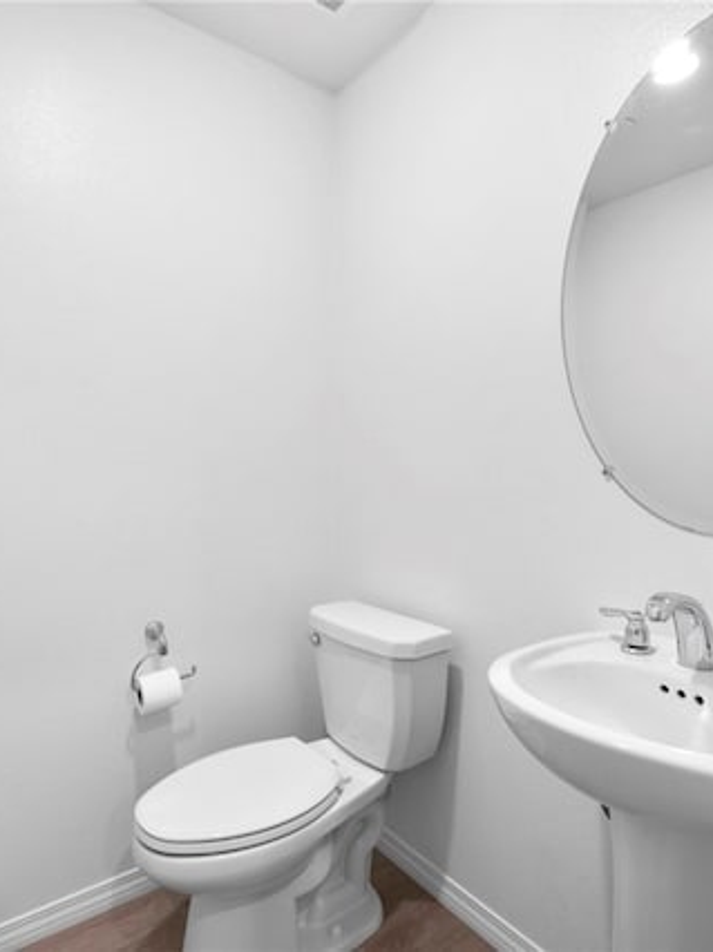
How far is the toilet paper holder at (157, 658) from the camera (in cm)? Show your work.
Endpoints: (161, 621), (139, 696)
Real size ≈ 20.9 cm
Apparent size = √((161 - 139)² + (696 - 621)²) = 78 px
Focal length ≈ 580 px
Distance = focal length · real size / apparent size = 580 · 20.9 / 78 = 155.4 cm
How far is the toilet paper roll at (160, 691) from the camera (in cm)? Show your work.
Endpoints: (160, 669), (160, 712)
Real size ≈ 11.0 cm
Apparent size = 712 - 669 = 43 px
Distance = focal length · real size / apparent size = 580 · 11.0 / 43 = 148.4 cm
